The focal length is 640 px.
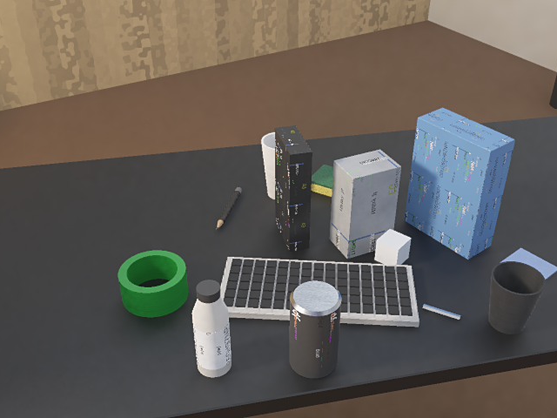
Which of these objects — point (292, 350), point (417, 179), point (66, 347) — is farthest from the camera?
point (417, 179)

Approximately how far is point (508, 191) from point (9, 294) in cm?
91.7

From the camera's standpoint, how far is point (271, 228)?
3.756ft

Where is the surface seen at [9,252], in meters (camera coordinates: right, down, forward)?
(-0.453, 0.072, 1.091)

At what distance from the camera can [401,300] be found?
3.153 ft

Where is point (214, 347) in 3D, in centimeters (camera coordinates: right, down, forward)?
(-8.3, 17.8, 83.1)

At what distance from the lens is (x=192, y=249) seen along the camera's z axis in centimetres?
109.5

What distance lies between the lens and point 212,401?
83.0 centimetres

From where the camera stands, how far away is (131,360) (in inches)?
34.97

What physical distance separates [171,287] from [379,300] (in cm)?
31.0

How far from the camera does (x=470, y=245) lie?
1.052 metres

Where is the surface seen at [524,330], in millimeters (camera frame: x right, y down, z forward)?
(361, 178, 931)

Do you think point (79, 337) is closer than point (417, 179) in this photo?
Yes

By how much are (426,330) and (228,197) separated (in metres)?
0.475

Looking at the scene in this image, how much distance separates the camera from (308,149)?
995 millimetres

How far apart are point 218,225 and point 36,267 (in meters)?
0.306

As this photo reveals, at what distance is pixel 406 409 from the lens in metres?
1.791

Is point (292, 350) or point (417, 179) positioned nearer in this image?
point (292, 350)

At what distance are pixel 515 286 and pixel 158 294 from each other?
1.728 ft

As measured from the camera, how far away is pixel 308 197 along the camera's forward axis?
1.036 meters

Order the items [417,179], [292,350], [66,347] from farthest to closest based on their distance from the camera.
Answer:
[417,179] > [66,347] > [292,350]

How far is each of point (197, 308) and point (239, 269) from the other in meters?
0.219
